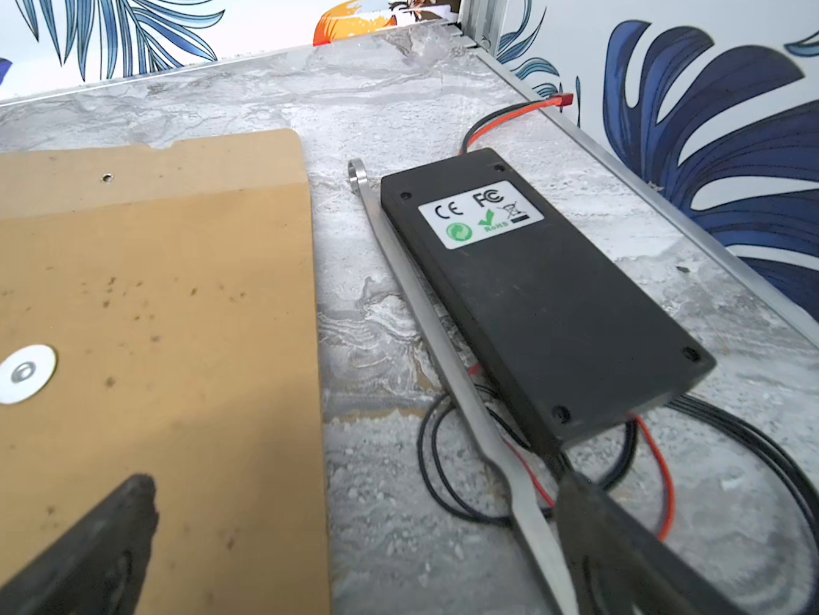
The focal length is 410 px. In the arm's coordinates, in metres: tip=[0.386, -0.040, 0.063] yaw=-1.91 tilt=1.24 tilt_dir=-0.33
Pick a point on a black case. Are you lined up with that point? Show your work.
Black case: at (586, 354)
Going straight down, the gripper lands at: (366, 554)
Gap right in the image ≈ 0.084 m
Gap up in the image ≈ 0.056 m
Image right, in the arm's axes = (cos(yaw), sin(yaw)) = (cos(-1.91), sin(-1.91)) = (-0.333, -0.943)
Image up, in the arm's axes = (-sin(yaw), cos(yaw)) = (0.943, -0.333)
Move = gap right · image right + gap up · image up = 0.084 · (-0.333, -0.943) + 0.056 · (0.943, -0.333) = (0.025, -0.098) m
New position = tip + move = (0.386, -0.040) + (0.025, -0.098) = (0.411, -0.138) m
Distance to move = √(0.025² + (-0.098)²) = 0.101 m
Lined up (within 0.02 m)? 0.101 ≥ 0.02, so no
